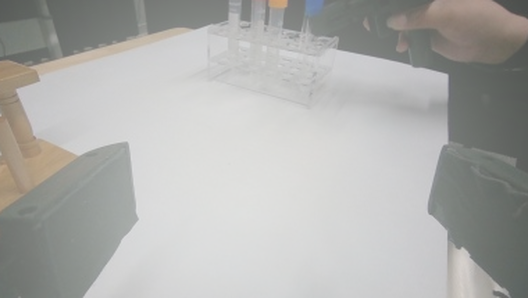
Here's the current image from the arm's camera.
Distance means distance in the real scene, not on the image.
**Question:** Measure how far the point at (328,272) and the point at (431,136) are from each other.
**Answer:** Close to 9 in.

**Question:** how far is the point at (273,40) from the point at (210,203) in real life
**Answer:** About 9 in, straight-line.

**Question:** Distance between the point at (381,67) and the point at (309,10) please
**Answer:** Somewhere around 9 in.

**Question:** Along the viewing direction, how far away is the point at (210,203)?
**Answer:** The camera is 9 in from the point at (210,203).

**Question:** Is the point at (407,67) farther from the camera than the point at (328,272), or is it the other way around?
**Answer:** Probably the point at (407,67).

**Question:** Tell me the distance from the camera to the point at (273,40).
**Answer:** Roughly 14 in.

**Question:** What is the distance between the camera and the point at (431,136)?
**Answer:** Approximately 14 in.

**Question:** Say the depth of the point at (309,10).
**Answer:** About 14 in.

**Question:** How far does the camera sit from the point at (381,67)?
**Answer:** Roughly 21 in from the viewpoint.

